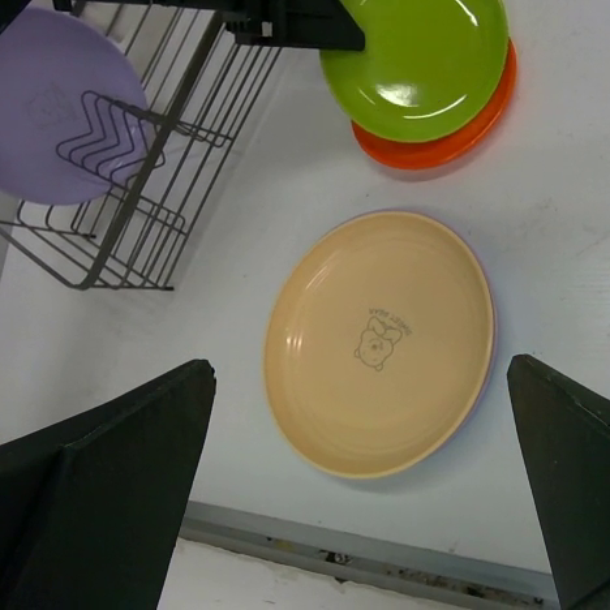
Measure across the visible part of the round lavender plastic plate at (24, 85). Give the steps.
Actual span ≈ 19.3 cm
Opposite edges: (52, 12), (52, 203)
Span in the image = 203 - 12 = 191 px
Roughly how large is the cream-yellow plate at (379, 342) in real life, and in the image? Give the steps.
Actual span ≈ 19.5 cm
Opposite edges: (311, 461), (447, 228)
Span in the image = √((447 - 311)² + (461 - 228)²) = 270 px
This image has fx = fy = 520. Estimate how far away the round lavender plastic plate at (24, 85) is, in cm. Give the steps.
Depth = focal length × actual span / span in the image = 520 × 19.3 / 191 = 52.5 cm
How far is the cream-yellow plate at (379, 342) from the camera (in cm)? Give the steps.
Depth = focal length × actual span / span in the image = 520 × 19.5 / 270 = 37.6 cm
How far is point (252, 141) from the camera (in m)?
0.543
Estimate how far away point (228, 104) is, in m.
0.572
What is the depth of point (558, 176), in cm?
38.4
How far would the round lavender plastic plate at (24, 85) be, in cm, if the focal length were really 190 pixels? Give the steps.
Depth = focal length × actual span / span in the image = 190 × 19.3 / 191 = 19.2 cm
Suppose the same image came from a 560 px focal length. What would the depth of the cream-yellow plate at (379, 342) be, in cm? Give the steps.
Depth = focal length × actual span / span in the image = 560 × 19.5 / 270 = 40.4 cm
